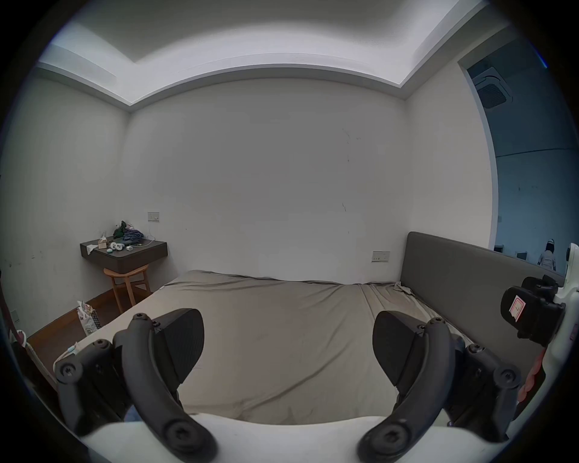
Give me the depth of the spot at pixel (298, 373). About 20 in.
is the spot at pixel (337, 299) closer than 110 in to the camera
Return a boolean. True
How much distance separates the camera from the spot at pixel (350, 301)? Roughly 43 in.
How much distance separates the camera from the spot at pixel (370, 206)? Roughly 52 in from the viewpoint.
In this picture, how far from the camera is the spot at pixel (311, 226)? Close to 53 in.
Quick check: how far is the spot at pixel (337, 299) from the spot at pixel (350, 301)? 4 in
